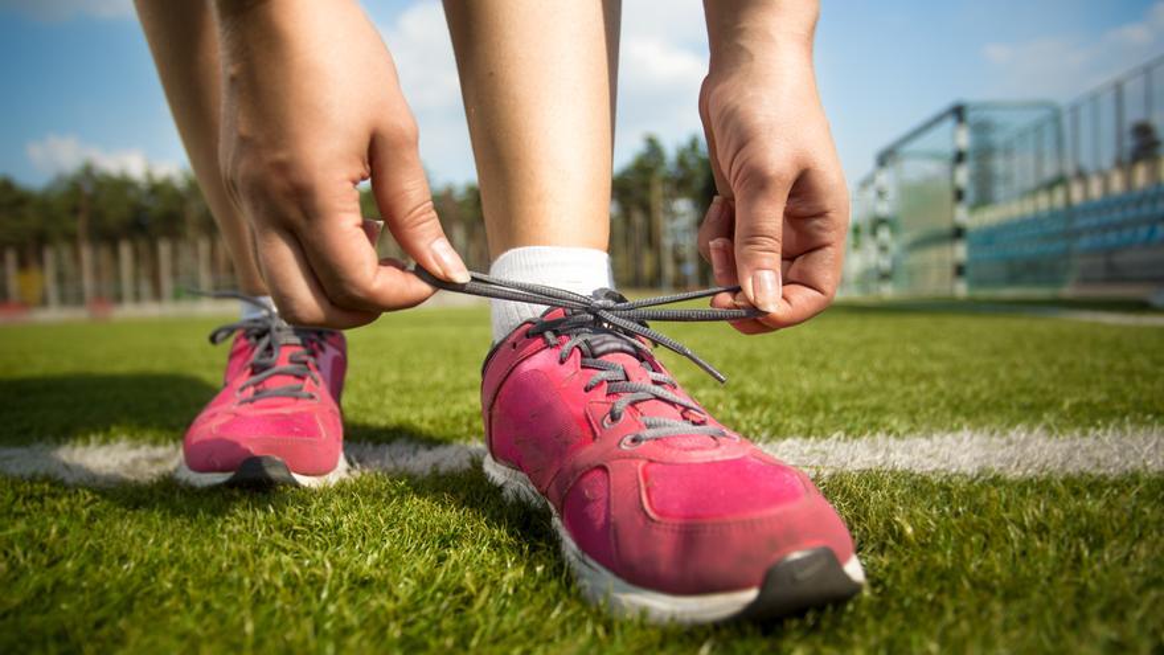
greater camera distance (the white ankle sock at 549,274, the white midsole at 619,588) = the white ankle sock
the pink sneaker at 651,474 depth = 37.2 cm
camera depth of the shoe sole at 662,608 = 33.4 cm
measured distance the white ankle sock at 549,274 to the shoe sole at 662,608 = 21.5 cm
